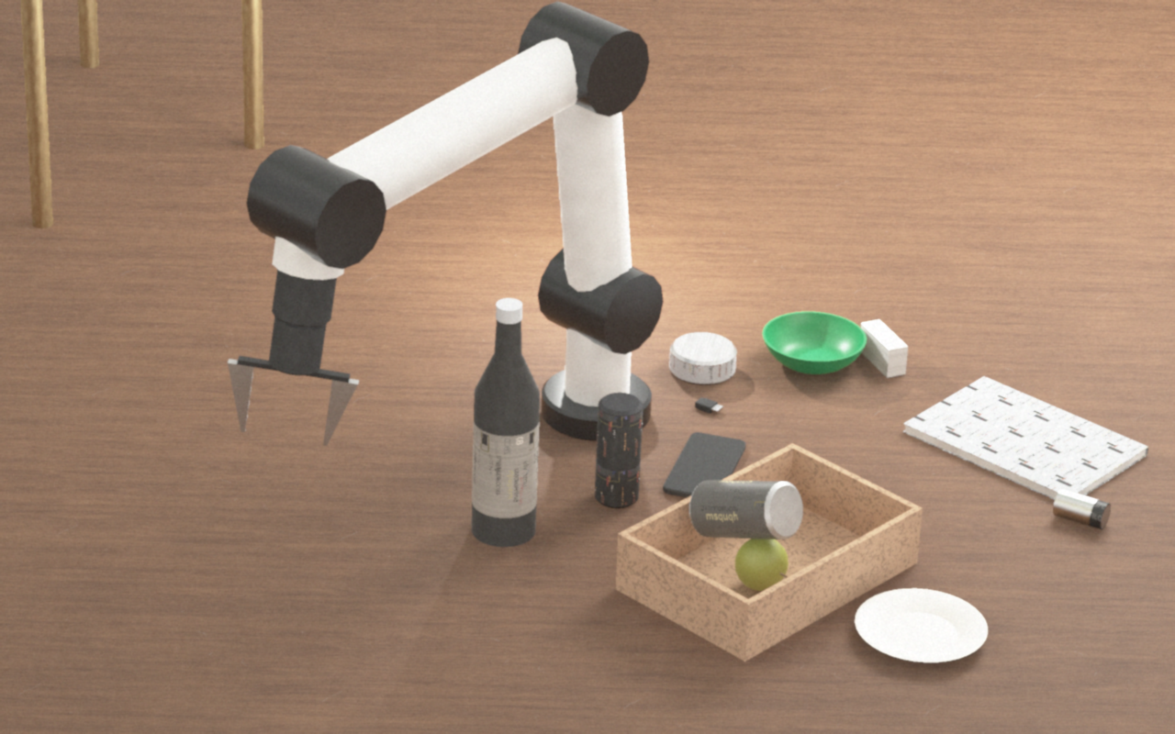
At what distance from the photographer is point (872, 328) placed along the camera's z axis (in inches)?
170.39

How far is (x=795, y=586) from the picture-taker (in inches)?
147.31

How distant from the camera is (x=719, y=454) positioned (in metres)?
4.100

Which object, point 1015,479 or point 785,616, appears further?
point 1015,479

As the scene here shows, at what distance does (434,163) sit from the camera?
147.14 inches

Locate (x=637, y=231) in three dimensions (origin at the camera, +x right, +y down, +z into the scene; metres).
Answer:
(0.069, -0.187, 4.640)

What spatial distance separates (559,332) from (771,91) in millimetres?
844

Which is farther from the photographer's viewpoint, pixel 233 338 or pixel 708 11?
pixel 708 11

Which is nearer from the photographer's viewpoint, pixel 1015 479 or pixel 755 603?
pixel 755 603

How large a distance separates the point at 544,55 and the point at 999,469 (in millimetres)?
773

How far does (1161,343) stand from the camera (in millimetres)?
4406

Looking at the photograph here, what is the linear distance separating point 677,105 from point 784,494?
1.338 metres

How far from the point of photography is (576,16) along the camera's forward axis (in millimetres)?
3897

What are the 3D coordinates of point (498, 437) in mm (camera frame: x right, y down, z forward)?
(-101, 80, 3842)

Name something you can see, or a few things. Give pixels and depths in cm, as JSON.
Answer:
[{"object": "bottle", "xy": [506, 439], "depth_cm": 384.2}, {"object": "battery", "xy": [1081, 509], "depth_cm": 398.3}]

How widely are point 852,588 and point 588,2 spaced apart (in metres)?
1.753

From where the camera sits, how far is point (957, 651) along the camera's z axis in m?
3.732

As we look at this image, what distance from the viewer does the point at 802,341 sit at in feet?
14.304
